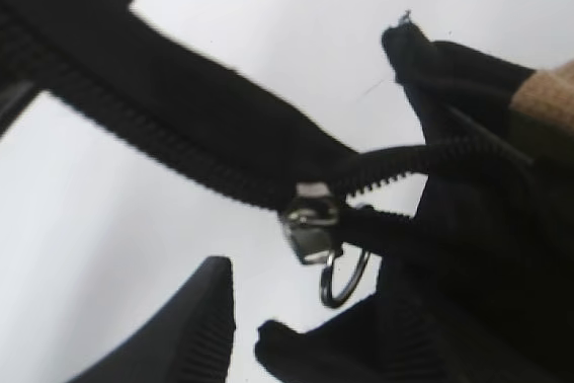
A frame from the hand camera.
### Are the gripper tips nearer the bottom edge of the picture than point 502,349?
no

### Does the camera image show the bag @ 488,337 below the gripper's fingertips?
yes

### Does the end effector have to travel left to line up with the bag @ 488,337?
no

